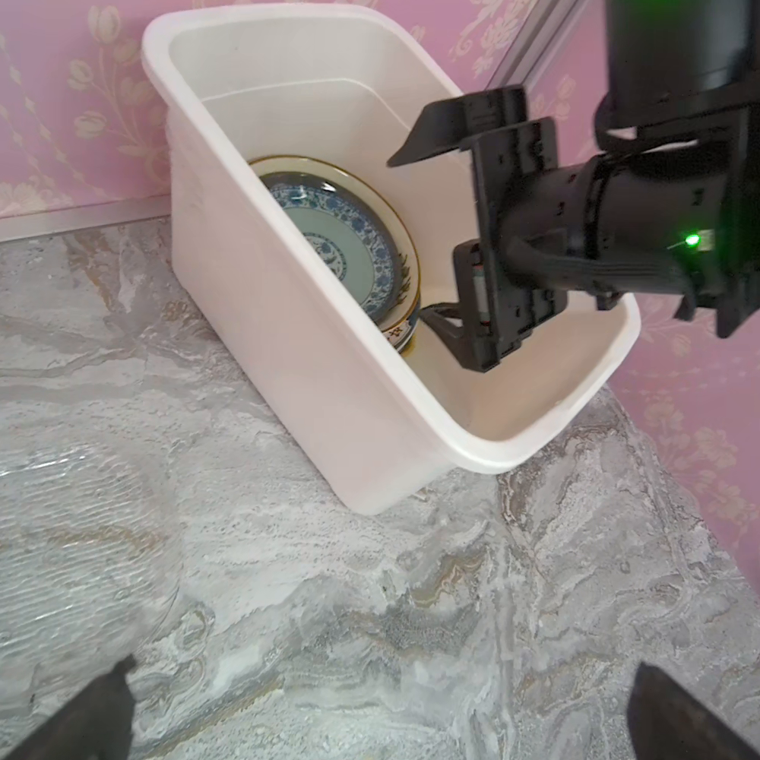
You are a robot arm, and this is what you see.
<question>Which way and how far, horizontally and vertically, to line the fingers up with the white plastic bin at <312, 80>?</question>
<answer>Left: 49 mm, up: 120 mm</answer>
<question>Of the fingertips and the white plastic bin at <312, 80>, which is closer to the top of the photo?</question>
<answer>The white plastic bin at <312, 80></answer>
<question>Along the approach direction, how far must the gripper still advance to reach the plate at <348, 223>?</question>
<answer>Approx. 427 mm</answer>
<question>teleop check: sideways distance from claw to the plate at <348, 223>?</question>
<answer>Left: 23 mm</answer>
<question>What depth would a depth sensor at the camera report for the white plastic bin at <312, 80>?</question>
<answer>Approx. 418 mm</answer>
